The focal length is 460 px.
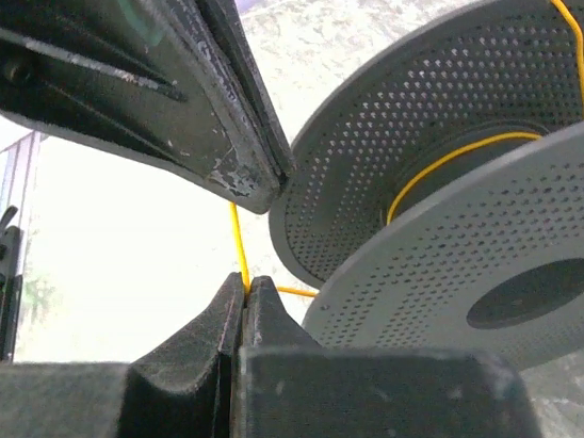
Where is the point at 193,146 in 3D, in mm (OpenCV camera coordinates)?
(-26, -19, 119)

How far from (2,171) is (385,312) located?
0.703m

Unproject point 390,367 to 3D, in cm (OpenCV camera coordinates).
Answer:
(0.7, 1.1, 3.3)

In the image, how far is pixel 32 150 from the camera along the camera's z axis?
26.38 inches

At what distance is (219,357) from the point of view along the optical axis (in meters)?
0.078

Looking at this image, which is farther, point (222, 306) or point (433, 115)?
point (433, 115)

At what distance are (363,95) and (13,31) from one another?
122mm

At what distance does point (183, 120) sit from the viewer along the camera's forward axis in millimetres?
115

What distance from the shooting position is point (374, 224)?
0.229 m

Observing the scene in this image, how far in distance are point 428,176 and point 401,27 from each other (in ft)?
1.063

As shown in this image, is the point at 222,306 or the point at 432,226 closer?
the point at 222,306

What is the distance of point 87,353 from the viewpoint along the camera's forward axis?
419 millimetres

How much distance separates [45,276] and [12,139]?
1.042 ft

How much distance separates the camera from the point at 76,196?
22.21 inches

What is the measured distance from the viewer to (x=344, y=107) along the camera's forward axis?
18.5cm

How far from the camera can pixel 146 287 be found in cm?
43.2

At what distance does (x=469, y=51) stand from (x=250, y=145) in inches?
4.27

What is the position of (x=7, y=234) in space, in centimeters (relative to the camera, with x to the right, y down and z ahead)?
(-35.8, 2.0, 56.2)

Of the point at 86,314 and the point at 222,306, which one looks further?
the point at 86,314

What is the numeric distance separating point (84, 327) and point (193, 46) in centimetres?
40.8

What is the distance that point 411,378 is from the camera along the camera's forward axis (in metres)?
0.033

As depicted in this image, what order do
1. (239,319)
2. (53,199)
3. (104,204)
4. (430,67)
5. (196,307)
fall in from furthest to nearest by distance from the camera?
1. (53,199)
2. (104,204)
3. (196,307)
4. (430,67)
5. (239,319)

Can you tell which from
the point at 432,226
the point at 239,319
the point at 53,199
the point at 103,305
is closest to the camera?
the point at 239,319
